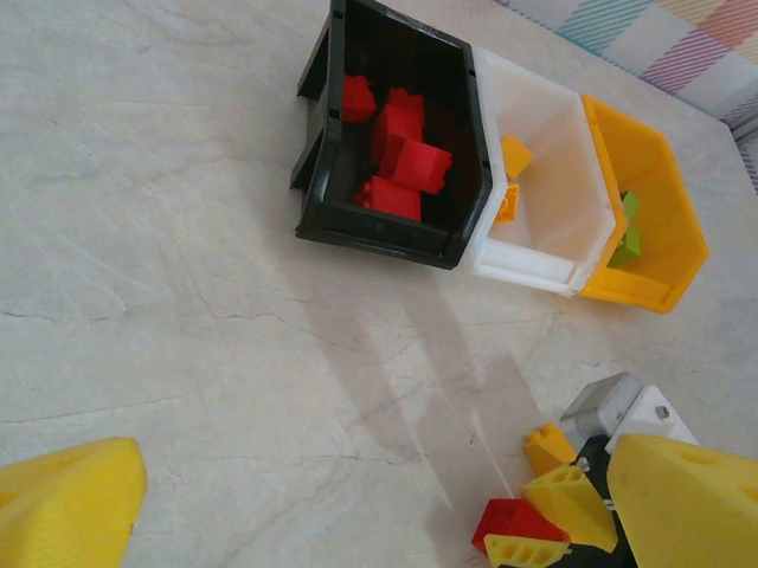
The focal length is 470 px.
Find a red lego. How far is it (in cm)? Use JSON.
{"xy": [359, 105], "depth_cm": 37.1}
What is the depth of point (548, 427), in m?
0.34
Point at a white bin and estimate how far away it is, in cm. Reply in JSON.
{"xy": [564, 166], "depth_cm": 41.1}
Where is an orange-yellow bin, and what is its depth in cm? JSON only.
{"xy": [637, 162], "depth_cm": 47.4}
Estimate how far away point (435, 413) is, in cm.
31.8
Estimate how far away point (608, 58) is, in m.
0.69
